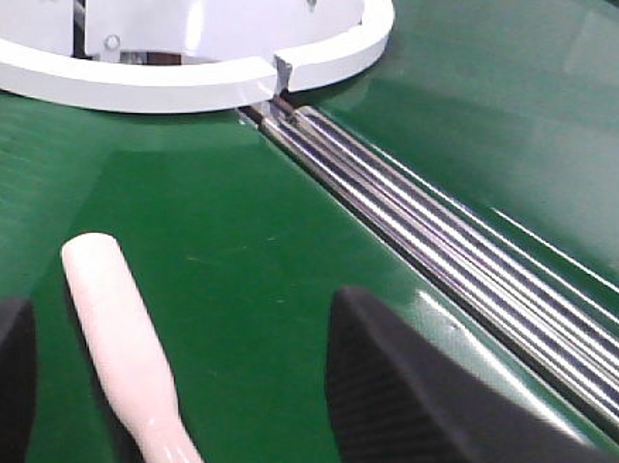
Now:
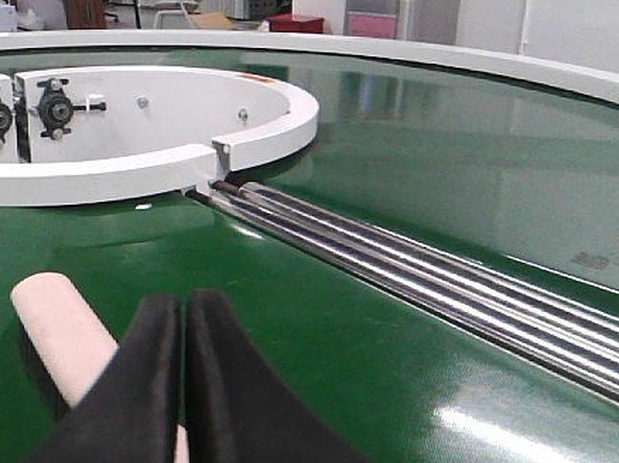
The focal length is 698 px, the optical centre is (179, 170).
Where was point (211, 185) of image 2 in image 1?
[266, 101]
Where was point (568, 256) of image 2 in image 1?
[615, 257]
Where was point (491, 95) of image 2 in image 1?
[581, 15]
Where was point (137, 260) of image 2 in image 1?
[182, 193]
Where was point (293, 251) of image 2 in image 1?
[337, 207]
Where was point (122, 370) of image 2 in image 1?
on the gripper
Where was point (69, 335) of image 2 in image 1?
[113, 316]
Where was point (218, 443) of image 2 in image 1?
on the gripper
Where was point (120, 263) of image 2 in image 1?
[165, 194]
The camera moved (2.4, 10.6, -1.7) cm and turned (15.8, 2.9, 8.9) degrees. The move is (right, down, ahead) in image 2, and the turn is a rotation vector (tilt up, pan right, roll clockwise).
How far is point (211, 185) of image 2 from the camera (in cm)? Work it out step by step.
Match in image 1: (266, 101)
Lens distortion: small
Corrected for the turn = (266, 101) rotated by (-15.8, -2.9, -8.9) degrees = (234, 284)
Disparity in y = 284 - 185 = 99 px
Pixels from centre = 284 - 170 = 114 px
Depth = (focal length · move down - pixels from centre · move ahead) / disparity = (698 · 10.6 - 114 · (-1.7)) / 99 = (7398.8 - (-193.8)) / 99 = 7592.6 / 99 = 76.7 cm
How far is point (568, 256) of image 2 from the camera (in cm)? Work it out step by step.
Match in image 1: (615, 257)
Lens distortion: small
Corrected for the turn = (615, 257) rotated by (-15.8, -2.9, -8.9) degrees = (615, 387)
Disparity in y = 387 - 256 = 131 px
Pixels from centre = 387 - 170 = 217 px
Depth = (focal length · move down - pixels from centre · move ahead) / disparity = (698 · 10.6 - 217 · (-1.7)) / 131 = (7398.8 - (-368.9)) / 131 = 7767.7 / 131 = 59.3 cm
